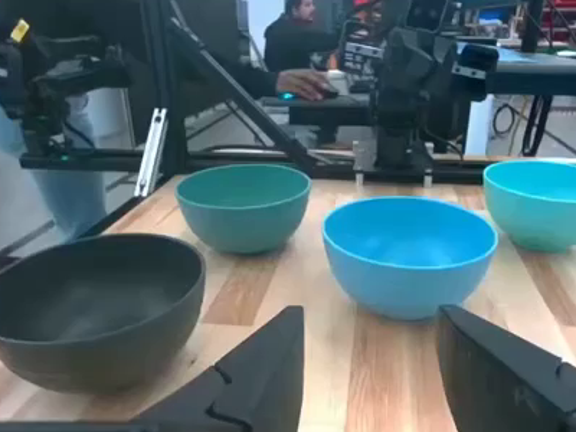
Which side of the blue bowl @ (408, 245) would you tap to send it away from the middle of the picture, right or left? left
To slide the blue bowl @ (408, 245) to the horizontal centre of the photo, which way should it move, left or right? left
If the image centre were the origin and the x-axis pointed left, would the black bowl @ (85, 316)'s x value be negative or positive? positive
